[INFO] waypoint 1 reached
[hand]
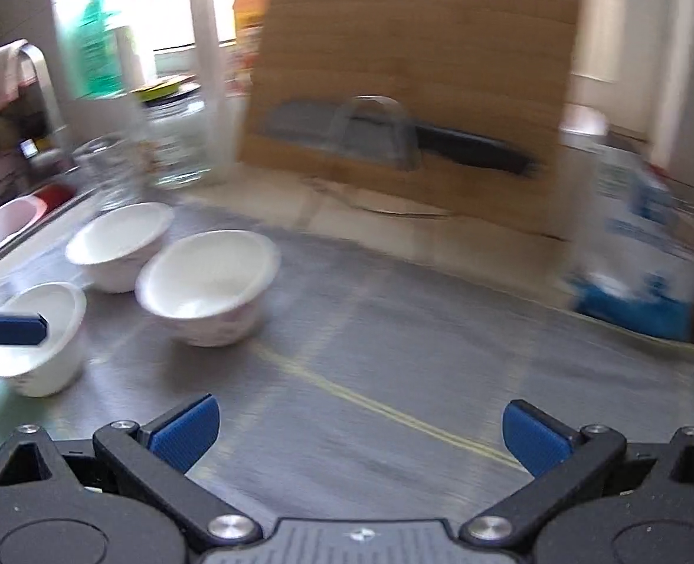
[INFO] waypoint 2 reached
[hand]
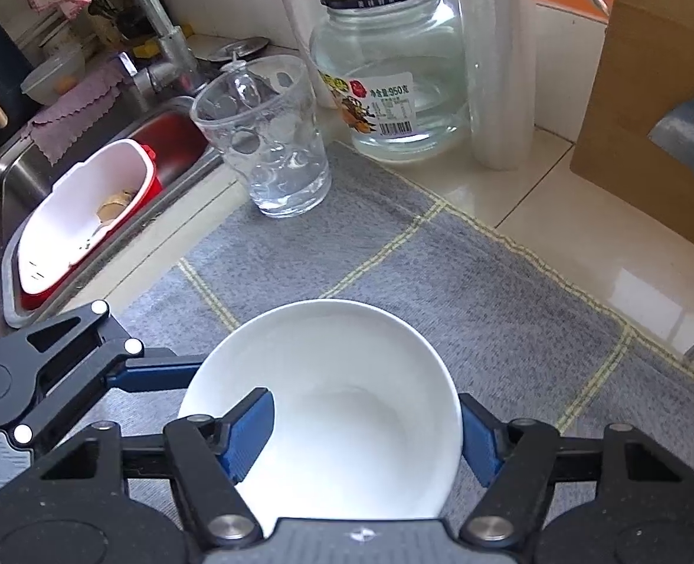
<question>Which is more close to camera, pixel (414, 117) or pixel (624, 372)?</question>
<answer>pixel (624, 372)</answer>
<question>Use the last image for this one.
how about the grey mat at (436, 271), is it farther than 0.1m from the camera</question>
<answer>yes</answer>
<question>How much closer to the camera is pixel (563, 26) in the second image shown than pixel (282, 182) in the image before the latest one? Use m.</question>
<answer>0.335</answer>
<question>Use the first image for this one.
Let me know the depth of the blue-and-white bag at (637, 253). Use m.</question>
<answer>0.309</answer>
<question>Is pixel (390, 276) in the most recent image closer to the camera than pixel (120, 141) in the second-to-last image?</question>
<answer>yes</answer>
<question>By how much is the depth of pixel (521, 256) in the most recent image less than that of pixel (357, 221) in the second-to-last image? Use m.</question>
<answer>0.233</answer>
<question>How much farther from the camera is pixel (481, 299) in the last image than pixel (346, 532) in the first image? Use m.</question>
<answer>0.188</answer>
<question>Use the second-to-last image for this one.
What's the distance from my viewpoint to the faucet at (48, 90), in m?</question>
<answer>0.639</answer>
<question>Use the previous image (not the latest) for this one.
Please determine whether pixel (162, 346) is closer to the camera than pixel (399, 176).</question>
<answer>yes</answer>
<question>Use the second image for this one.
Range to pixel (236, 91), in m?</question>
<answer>0.290</answer>
